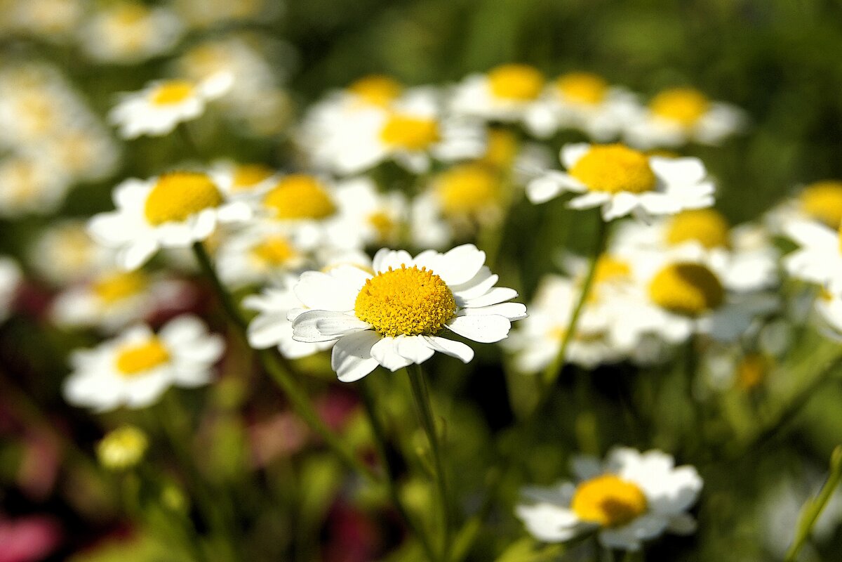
Can you tell how far the spot at (422, 301) is from the camera? No need to be exact.
about 115 millimetres

Estimate how far from the lens the thin green stalk near (281, 371) is. No need to be exact.
about 135 millimetres

i need the depth for the spot at (450, 148)
No need to be exact.
about 174 millimetres

Is the spot at (420, 238) further back in the scene than the spot at (469, 282)?
yes

